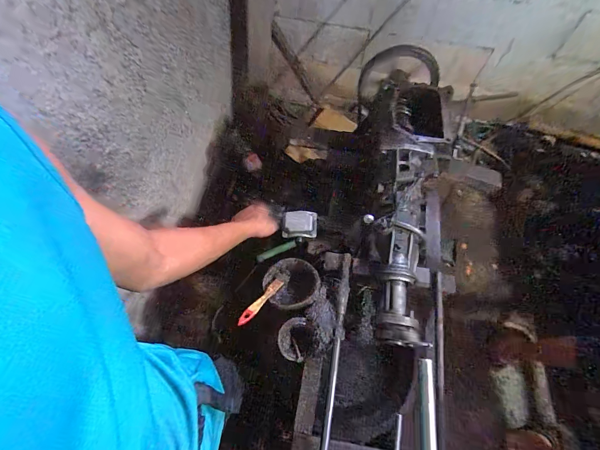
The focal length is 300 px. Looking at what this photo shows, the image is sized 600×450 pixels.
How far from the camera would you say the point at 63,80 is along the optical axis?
25.58 inches

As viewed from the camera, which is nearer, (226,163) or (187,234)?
(187,234)

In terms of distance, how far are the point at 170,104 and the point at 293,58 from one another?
0.817 m

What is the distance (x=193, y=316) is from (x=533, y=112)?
184.1cm

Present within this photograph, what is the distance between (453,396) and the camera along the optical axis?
4.342ft

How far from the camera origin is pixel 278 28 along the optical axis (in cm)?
150.3

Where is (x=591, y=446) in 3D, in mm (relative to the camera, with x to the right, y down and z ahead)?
(995, 754, 1029)

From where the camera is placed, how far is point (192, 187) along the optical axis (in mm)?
1384

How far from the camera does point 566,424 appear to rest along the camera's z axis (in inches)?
42.74

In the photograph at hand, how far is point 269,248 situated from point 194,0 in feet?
2.933

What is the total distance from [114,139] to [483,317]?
61.45 inches

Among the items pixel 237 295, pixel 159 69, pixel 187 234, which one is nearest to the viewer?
pixel 187 234

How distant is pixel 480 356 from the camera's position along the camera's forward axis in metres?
1.310

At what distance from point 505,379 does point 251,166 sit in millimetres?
1449

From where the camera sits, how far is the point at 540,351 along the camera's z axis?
1211 millimetres

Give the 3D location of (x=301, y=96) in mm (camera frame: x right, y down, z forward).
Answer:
(10, -695, 1628)

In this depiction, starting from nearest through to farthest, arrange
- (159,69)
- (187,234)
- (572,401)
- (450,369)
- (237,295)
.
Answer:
(187,234) → (237,295) → (159,69) → (572,401) → (450,369)

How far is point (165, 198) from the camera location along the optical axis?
114.7cm

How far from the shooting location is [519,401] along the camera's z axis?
1195 mm

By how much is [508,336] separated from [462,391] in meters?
0.312

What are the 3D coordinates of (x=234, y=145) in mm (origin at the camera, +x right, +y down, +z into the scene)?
(-314, -382, 1454)

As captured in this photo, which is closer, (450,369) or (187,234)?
(187,234)

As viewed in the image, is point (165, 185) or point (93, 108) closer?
point (93, 108)
